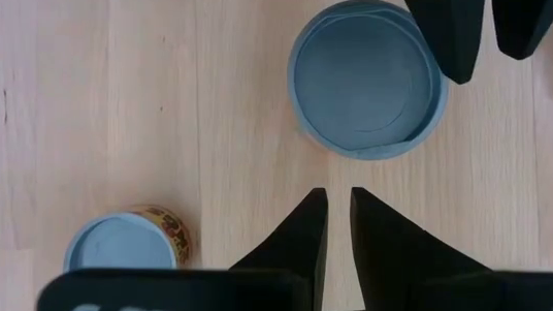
How far are the fingers' ends from the small can at pixel column 135, row 238? (Unit: inches) -> 5.8 inches
